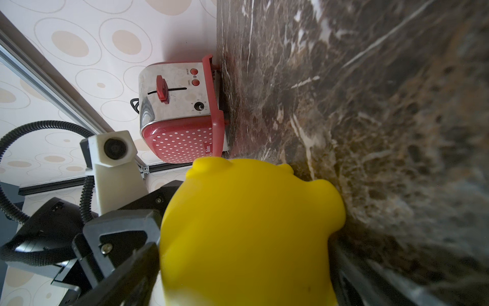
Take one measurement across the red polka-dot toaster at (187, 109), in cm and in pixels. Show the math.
True span ≈ 16.4 cm
Edges: (139, 117), (218, 105)
Apparent span = √((218 − 139)² + (117 − 105)²) = 80 px
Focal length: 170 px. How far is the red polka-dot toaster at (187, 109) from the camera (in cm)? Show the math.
Depth = focal length × true span ÷ apparent span = 170 × 16.4 ÷ 80 = 34.8 cm
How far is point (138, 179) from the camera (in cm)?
19.8
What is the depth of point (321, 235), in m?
0.084
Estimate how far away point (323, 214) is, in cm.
8.7
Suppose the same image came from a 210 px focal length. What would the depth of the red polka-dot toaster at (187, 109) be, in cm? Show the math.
Depth = focal length × true span ÷ apparent span = 210 × 16.4 ÷ 80 = 43.0 cm
